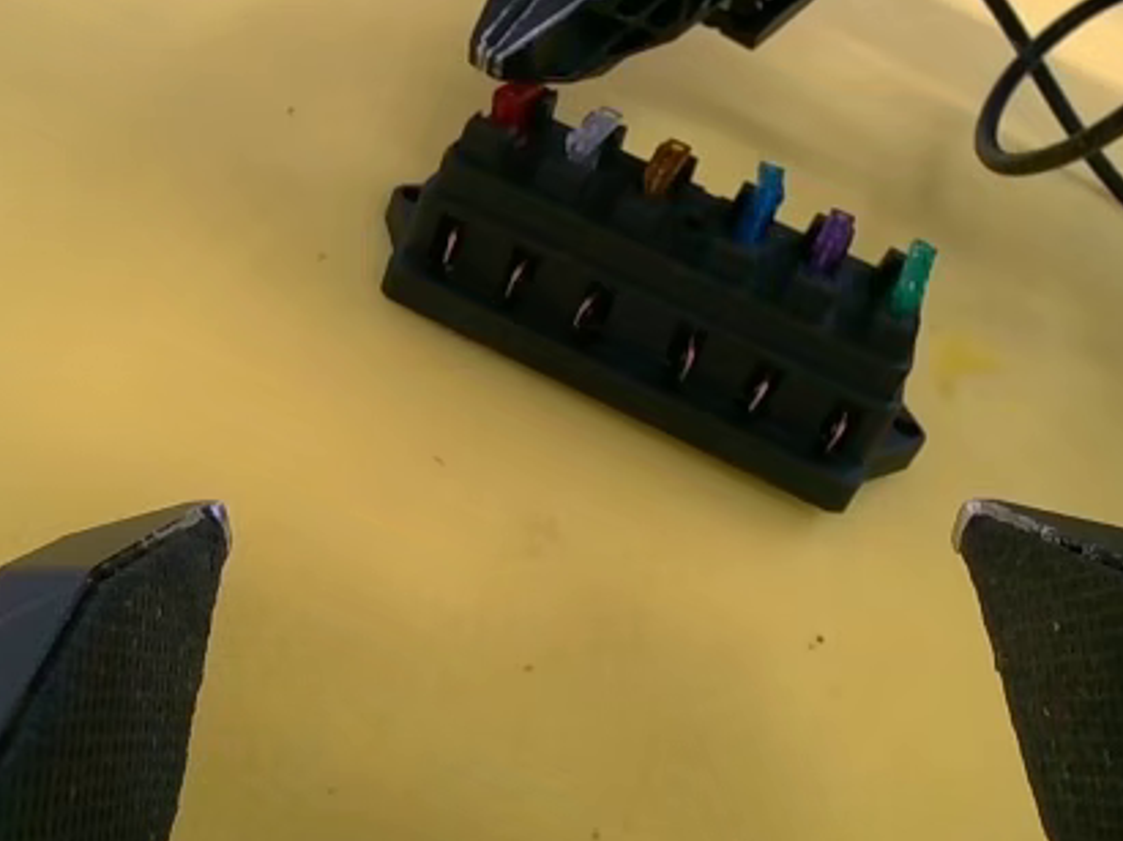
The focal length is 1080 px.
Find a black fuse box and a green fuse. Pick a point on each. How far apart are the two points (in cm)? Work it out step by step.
Black fuse box: pixel (750, 339), depth ~ 18.7 cm
Green fuse: pixel (913, 277), depth ~ 19.0 cm
Difference across the image ~ 3.2 cm
Depth difference = 19.0 - 18.7 = 0.3 cm
Straight-line distance = sqrt(difference across the image**2 + depth difference**2) = sqrt(3.2**2 + 0.3**2) = 3.2 cm
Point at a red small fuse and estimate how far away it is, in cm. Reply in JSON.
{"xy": [520, 99], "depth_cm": 19.2}
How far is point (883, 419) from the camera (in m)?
0.187
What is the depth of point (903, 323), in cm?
18.7
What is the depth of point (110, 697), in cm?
7.5
